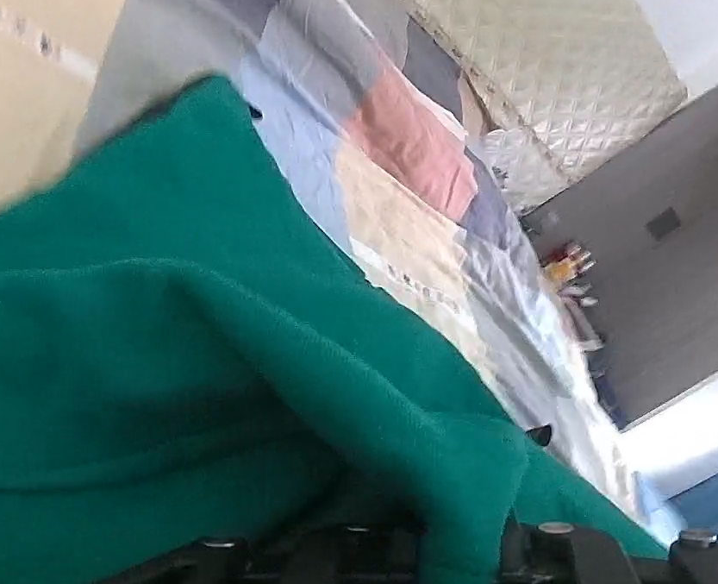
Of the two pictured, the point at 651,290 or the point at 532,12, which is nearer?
the point at 532,12

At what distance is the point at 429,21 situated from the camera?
1.127m

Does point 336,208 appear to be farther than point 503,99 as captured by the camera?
No

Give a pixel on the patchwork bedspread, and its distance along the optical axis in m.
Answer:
(375, 64), 0.862 m

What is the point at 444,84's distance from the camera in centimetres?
114.0

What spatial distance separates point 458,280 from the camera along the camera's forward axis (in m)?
0.923

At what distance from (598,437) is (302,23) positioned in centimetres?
79.3

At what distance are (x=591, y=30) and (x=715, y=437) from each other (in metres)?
1.182

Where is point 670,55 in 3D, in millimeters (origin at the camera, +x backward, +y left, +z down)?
(-1319, -699, -569)

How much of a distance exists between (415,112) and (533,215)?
0.714 m

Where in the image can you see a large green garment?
(116, 392)

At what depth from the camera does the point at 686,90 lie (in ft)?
4.557

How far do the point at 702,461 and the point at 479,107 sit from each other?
1263 mm

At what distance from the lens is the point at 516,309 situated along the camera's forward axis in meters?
1.032

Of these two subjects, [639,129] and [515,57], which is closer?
[515,57]

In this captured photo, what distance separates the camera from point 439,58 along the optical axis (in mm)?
1155

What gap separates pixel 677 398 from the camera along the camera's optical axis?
1.473 meters

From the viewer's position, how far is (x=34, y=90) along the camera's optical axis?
17.35 inches

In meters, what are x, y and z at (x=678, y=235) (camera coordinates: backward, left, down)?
(-1.671, -0.891, -0.172)
